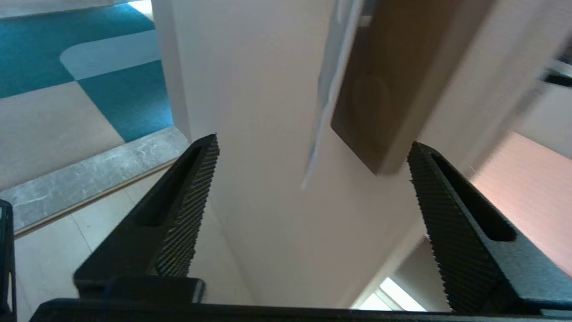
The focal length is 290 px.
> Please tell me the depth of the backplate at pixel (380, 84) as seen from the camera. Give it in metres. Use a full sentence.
Looking through the camera, the backplate at pixel (380, 84) is about 0.203 metres away.
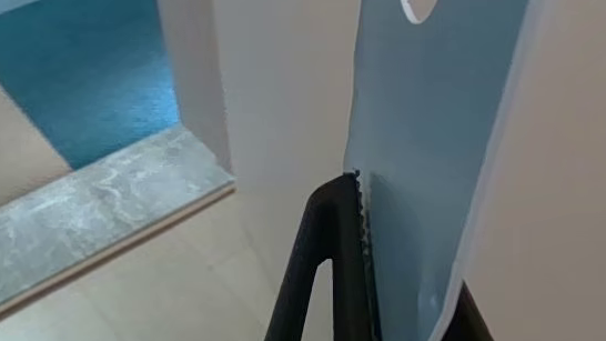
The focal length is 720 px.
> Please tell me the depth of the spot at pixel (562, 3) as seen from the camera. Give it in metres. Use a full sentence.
Looking through the camera, the spot at pixel (562, 3) is about 0.350 metres away.
